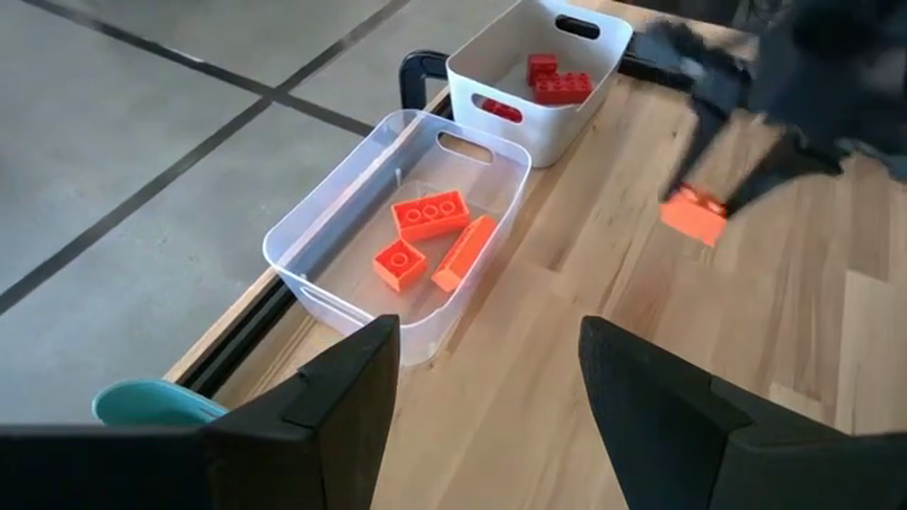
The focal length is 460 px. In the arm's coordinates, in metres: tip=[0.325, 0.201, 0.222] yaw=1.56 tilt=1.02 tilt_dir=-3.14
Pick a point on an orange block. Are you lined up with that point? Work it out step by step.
Orange block: at (461, 257)
Where the gripper would land if lowered straight down: below the picture
Offset right in the picture: about -0.013 m
Offset up in the picture: about 0.186 m
Picture right, in the arm's axes = (cos(yaw), sin(yaw)) = (cos(1.56), sin(1.56)) = (0.011, 1.000)
Picture up, in the arm's axes = (-sin(yaw), cos(yaw)) = (-1.000, 0.011)
Move = offset right * picture right + offset up * picture up = -0.013 * (0.011, 1.000) + 0.186 * (-1.000, 0.011) = (-0.186, -0.011) m
Target = tip + move = (0.325, 0.201) + (-0.186, -0.011) = (0.139, 0.190) m
Length of the move = sqrt((-0.186)^2 + (-0.011)^2) = 0.186 m
Lined up (within 0.02 m)? 0.186 >= 0.02, so no
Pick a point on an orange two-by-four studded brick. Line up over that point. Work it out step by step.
Orange two-by-four studded brick: at (398, 262)
Where the gripper would land if lowered straight down: below the picture
Offset right in the picture: about -0.066 m
Offset up in the picture: about 0.188 m
Picture right, in the arm's axes = (cos(yaw), sin(yaw)) = (cos(1.56), sin(1.56)) = (0.011, 1.000)
Picture up, in the arm's axes = (-sin(yaw), cos(yaw)) = (-1.000, 0.011)
Move = offset right * picture right + offset up * picture up = -0.066 * (0.011, 1.000) + 0.188 * (-1.000, 0.011) = (-0.189, -0.064) m
Target = tip + move = (0.325, 0.201) + (-0.189, -0.064) = (0.136, 0.137) m
Length of the move = sqrt((-0.189)^2 + (-0.064)^2) = 0.200 m
Lined up before moving (within 0.02 m)? 0.200 >= 0.02, so no
